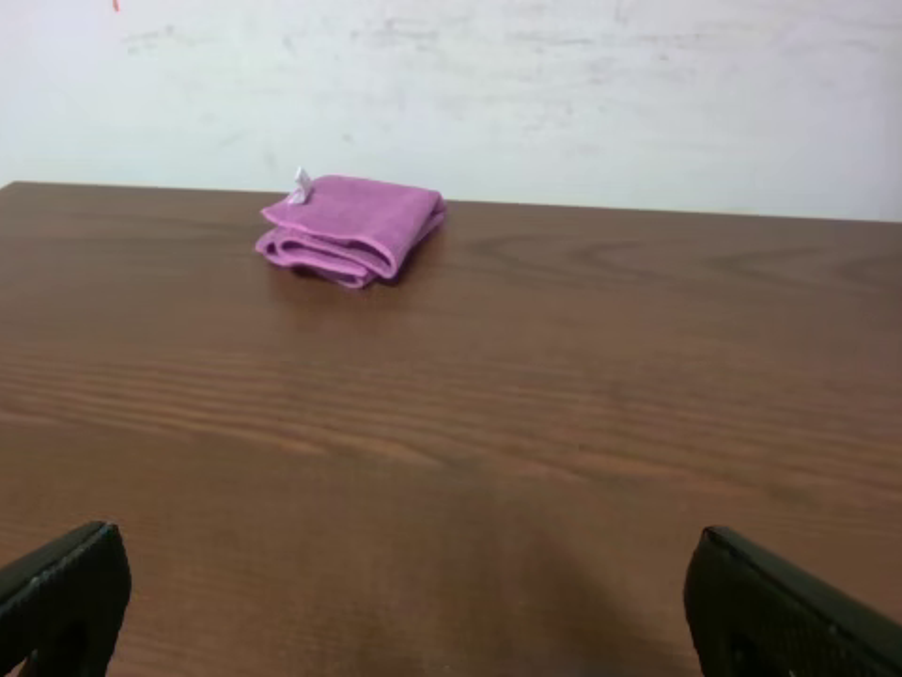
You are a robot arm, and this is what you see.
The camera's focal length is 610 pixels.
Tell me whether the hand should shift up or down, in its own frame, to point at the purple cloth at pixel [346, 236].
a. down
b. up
a
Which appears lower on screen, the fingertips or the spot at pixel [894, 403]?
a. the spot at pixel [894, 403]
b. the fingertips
b
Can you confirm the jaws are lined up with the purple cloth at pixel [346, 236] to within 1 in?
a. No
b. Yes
a
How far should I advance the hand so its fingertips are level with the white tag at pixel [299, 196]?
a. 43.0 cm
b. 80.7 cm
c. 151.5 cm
a
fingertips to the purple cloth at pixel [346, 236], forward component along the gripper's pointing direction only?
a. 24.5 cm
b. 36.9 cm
b
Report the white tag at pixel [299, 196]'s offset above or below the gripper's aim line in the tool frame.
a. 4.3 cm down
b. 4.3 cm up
a
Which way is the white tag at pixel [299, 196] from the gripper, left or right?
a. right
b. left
b
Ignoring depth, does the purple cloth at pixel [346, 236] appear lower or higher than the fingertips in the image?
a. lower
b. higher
b
